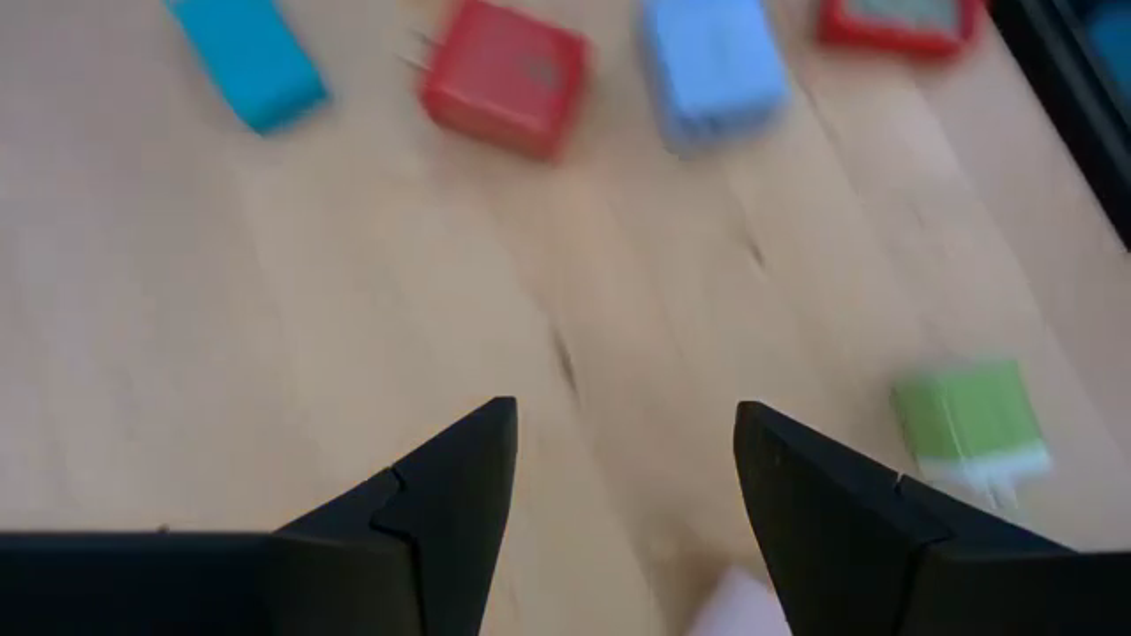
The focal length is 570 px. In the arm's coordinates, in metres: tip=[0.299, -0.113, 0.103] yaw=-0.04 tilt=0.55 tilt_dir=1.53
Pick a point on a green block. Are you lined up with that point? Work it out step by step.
Green block: pixel (964, 421)
Spot straight below the gripper: (598, 431)
Error right in the image ≈ 0.124 m
Error up in the image ≈ 0.002 m
Image right, in the arm's axes = (cos(yaw), sin(yaw)) = (cos(-0.04), sin(-0.04)) = (0.999, -0.040)
Image up, in the arm's axes = (-sin(yaw), cos(yaw)) = (0.040, 0.999)
Move = error right × image right + error up × image up = 0.124 × (0.999, -0.040) + 0.002 × (0.040, 0.999) = (0.124, -0.003) m
New position = tip + move = (0.299, -0.113) + (0.124, -0.003) = (0.423, -0.116) m
Length of the move = √(0.124² + (-0.003)²) = 0.124 m
Lined up (within 0.02 m)? 0.124 ≥ 0.02, so no
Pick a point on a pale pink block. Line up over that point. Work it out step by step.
Pale pink block: pixel (734, 608)
Spot straight below the gripper: (598, 431)
Error right in the image ≈ 0.051 m
Error up in the image ≈ -0.065 m
Image right, in the arm's axes = (cos(yaw), sin(yaw)) = (cos(-0.04), sin(-0.04)) = (0.999, -0.040)
Image up, in the arm's axes = (-sin(yaw), cos(yaw)) = (0.040, 0.999)
Move = error right × image right + error up × image up = 0.051 × (0.999, -0.040) + (-0.065) × (0.040, 0.999) = (0.048, -0.067) m
New position = tip + move = (0.299, -0.113) + (0.048, -0.067) = (0.347, -0.180) m
Length of the move = √(0.048² + (-0.067)²) = 0.082 m
Lined up already (within 0.02 m)? 0.082 ≥ 0.02, so no
